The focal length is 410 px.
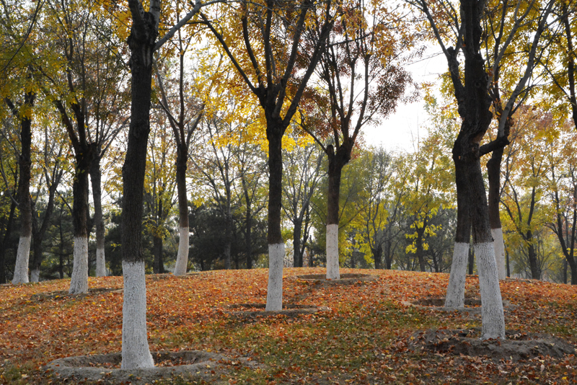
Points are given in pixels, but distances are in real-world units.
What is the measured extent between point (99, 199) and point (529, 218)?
22.6 metres

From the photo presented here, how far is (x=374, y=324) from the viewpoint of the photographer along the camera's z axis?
8359mm

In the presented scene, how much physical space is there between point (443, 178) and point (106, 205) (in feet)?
72.8

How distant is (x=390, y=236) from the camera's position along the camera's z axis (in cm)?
3550

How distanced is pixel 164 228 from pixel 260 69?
47.3 feet

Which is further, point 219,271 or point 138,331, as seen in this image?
point 219,271

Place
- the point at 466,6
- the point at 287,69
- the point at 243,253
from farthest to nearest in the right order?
the point at 243,253
the point at 287,69
the point at 466,6

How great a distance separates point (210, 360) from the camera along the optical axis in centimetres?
596

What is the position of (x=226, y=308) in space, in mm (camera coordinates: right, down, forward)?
(-1484, 2770, 9812)

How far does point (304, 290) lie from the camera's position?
11844 millimetres

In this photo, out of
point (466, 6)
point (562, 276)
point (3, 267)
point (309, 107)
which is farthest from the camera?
point (562, 276)

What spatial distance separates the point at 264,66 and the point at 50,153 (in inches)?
543

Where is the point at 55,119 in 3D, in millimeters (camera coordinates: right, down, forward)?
(-9058, -2842, 16016)

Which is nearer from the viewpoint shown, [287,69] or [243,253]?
[287,69]

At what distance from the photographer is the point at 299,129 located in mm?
14406

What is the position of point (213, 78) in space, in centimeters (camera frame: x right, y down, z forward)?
(-217, -330, 1197)

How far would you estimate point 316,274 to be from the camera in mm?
14570

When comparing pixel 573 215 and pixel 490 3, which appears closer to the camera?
pixel 490 3

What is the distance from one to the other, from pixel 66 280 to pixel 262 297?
30.2ft

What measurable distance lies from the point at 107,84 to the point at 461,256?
10.7 metres

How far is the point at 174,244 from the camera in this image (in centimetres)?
3531

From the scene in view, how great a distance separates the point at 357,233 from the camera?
112 ft

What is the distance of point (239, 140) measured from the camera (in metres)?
13.9
